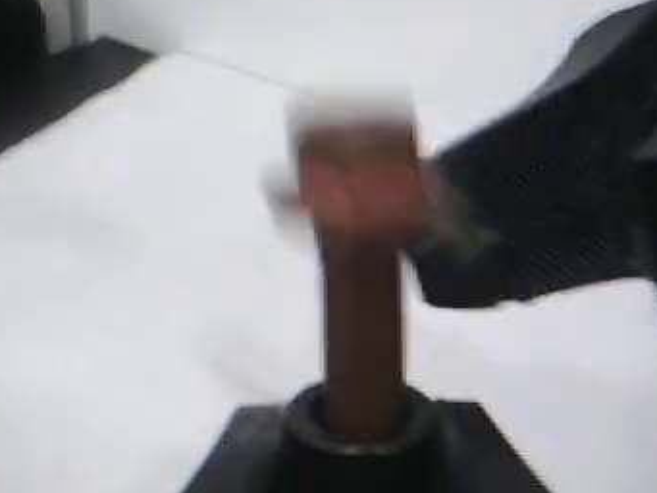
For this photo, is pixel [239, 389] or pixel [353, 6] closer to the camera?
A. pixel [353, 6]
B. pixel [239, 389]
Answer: B.
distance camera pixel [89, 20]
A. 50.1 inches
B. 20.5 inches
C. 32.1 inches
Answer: C.
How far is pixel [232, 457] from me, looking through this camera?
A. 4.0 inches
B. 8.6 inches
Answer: A.
